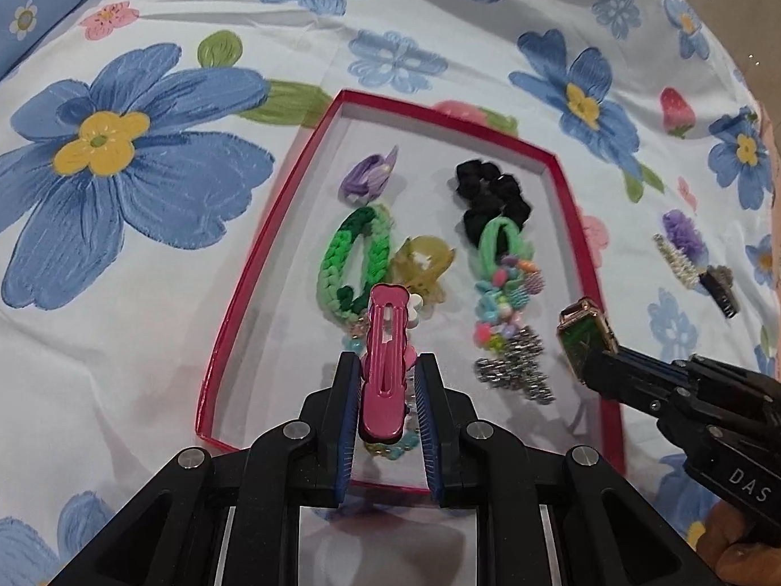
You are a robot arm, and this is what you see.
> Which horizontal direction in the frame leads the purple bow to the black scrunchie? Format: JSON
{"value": "right"}
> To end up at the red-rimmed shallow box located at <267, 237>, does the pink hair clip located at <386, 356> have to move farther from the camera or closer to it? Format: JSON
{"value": "farther"}
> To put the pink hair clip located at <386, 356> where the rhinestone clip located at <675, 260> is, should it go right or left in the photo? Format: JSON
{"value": "right"}
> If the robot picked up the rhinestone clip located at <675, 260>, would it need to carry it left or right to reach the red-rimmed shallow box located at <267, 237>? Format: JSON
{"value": "left"}
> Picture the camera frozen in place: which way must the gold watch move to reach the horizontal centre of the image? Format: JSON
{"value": "left"}
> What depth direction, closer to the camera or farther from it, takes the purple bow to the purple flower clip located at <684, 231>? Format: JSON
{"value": "farther"}
